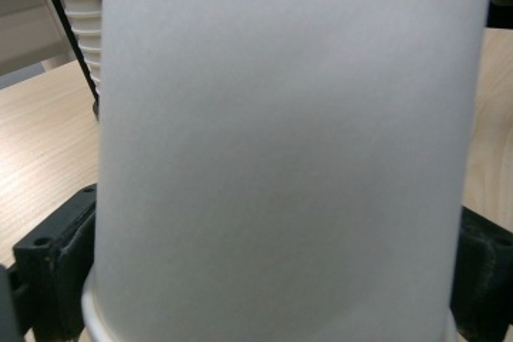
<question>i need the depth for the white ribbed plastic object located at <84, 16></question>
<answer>Approx. 0.250 meters</answer>
